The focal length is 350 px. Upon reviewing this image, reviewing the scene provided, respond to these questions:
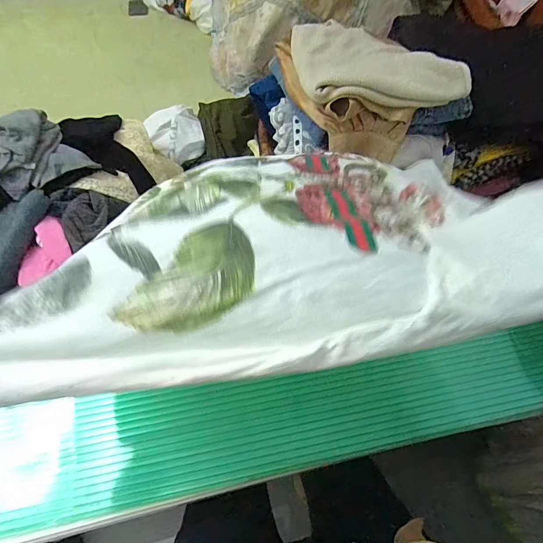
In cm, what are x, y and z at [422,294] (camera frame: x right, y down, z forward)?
(12.1, 1.9, 28.3)

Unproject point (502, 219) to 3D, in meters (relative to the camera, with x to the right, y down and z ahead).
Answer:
(0.235, -0.052, 0.358)

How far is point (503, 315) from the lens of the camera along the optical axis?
0.922 ft

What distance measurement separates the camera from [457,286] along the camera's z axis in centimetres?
28.4

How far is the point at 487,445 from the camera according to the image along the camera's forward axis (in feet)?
2.341

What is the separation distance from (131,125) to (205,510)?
0.745m

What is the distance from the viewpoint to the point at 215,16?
1164 millimetres

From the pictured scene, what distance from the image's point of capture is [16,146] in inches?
22.02

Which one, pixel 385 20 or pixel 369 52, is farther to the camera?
pixel 385 20

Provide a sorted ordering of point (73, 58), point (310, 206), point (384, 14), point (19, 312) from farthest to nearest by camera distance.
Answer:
point (73, 58), point (384, 14), point (310, 206), point (19, 312)

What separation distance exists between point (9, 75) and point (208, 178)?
120.3 cm

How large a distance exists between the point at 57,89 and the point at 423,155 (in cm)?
110.9

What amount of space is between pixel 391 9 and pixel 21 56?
120.6 centimetres

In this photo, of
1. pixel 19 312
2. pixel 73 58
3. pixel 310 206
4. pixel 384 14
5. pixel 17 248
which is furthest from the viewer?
pixel 73 58

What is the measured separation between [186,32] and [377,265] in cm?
146.6

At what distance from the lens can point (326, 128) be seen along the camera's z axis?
0.518m

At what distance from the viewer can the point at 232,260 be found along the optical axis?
0.291m

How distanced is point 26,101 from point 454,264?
1.245 meters

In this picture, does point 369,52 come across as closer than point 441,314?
No

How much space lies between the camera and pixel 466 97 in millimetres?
538

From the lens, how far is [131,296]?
10.81 inches

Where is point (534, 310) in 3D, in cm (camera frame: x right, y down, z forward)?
(20.9, 3.1, 28.0)

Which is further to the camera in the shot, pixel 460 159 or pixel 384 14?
pixel 384 14
